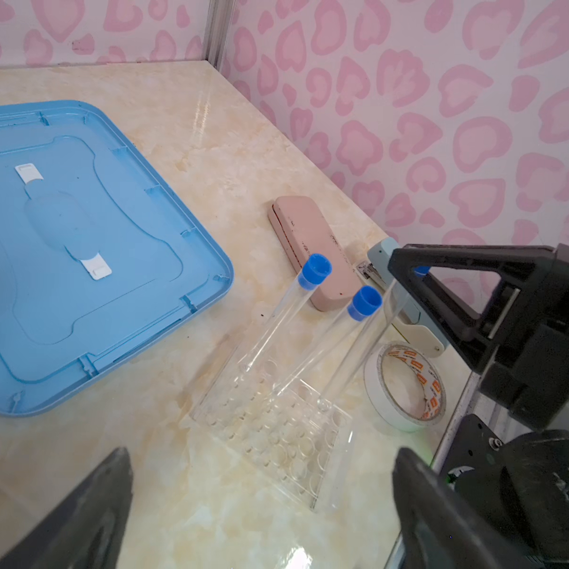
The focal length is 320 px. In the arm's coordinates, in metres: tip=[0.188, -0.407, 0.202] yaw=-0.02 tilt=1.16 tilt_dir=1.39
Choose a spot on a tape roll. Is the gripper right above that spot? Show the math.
Tape roll: at (407, 385)
Where the gripper would land: (169, 518)
Gap right in the image ≈ 0.258 m
Gap up in the image ≈ 0.124 m
Image right, in the arm's axes = (cos(yaw), sin(yaw)) = (cos(-0.02), sin(-0.02)) = (1.000, -0.020)
Image up, in the arm's axes = (-sin(yaw), cos(yaw)) = (0.020, 1.000)
Move = gap right · image right + gap up · image up = 0.258 · (1.000, -0.020) + 0.124 · (0.020, 1.000) = (0.260, 0.119) m
Goal = tip + move = (0.188, -0.407) + (0.260, 0.119) = (0.448, -0.288) m
Distance to move = √(0.260² + 0.119²) = 0.286 m
Lined up (within 0.02 m)? 0.286 ≥ 0.02, so no
